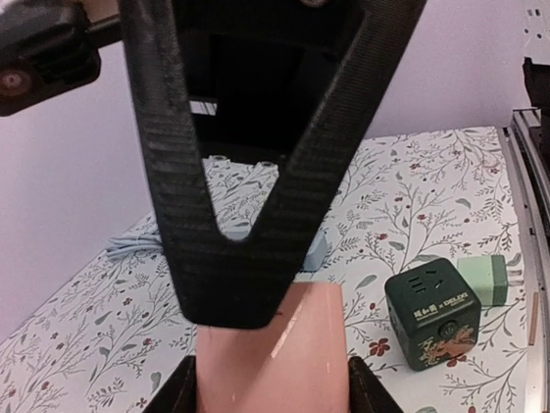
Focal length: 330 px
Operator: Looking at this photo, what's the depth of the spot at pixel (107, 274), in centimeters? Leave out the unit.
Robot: 53.2
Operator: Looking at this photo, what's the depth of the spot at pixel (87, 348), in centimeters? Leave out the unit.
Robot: 36.4
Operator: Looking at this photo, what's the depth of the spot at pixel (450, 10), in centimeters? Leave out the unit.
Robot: 49.7
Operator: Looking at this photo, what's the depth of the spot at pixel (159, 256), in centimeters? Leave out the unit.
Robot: 52.5
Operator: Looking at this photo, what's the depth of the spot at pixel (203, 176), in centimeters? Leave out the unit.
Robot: 5.4
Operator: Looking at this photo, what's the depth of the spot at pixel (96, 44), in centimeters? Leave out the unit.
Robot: 9.4
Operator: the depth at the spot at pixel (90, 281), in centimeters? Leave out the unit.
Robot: 52.9
